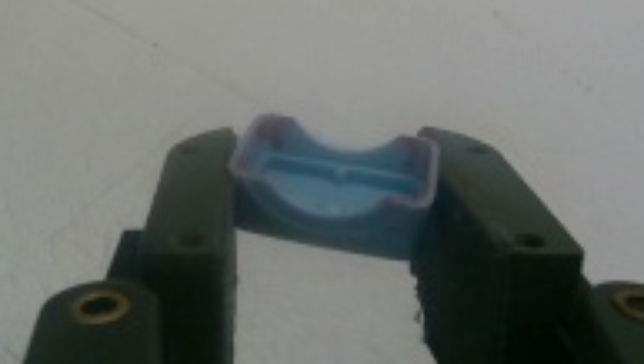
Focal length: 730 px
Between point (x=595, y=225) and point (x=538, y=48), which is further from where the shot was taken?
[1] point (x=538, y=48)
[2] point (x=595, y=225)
[1] point (x=538, y=48)
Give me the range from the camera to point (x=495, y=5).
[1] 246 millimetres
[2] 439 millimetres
[1] 246 millimetres
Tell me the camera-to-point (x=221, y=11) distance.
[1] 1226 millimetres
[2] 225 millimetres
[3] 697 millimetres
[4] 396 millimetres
[2] 225 millimetres
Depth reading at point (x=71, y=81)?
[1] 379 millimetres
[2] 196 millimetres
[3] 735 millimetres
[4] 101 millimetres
[2] 196 millimetres
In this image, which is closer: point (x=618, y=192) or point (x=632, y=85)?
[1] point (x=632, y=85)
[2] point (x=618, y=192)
[2] point (x=618, y=192)
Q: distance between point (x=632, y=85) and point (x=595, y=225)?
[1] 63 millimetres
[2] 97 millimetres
[1] 63 millimetres
